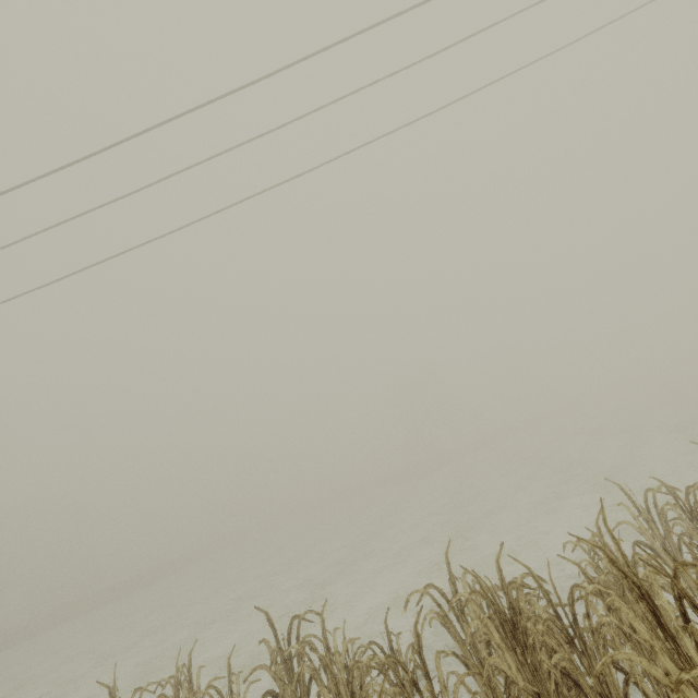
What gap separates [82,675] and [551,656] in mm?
21395

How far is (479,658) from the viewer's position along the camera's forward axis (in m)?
4.07

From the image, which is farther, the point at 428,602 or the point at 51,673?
the point at 51,673

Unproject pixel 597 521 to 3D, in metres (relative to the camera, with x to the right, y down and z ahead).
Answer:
(3.05, 2.12, 4.29)

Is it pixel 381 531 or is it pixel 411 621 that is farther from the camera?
pixel 381 531

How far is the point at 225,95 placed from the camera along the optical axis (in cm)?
748

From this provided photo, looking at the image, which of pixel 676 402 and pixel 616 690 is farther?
pixel 676 402

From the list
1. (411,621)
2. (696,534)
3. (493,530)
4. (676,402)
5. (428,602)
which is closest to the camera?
(696,534)

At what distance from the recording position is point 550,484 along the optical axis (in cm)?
1609

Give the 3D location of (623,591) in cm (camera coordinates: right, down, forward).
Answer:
(249, 221, 317)

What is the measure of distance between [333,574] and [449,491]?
45.2 feet

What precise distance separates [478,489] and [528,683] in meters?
22.3

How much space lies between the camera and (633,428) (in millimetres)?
22844

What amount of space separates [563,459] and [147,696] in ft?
73.3

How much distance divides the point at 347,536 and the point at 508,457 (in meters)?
17.4

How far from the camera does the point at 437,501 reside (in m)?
24.5

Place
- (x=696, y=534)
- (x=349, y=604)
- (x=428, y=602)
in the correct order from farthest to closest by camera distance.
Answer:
(x=349, y=604)
(x=428, y=602)
(x=696, y=534)

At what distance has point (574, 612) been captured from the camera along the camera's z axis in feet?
10.2
